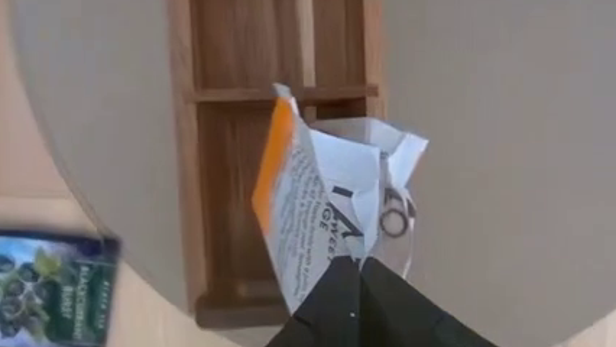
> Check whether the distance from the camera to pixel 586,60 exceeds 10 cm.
Yes.
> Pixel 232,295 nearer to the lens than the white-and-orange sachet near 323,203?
No.
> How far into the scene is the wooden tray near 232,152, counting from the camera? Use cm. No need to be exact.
21 cm.
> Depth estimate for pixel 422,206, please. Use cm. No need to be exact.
23 cm.
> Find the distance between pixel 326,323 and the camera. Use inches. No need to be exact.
3 in.
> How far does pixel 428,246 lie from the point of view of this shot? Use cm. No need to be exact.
24 cm.
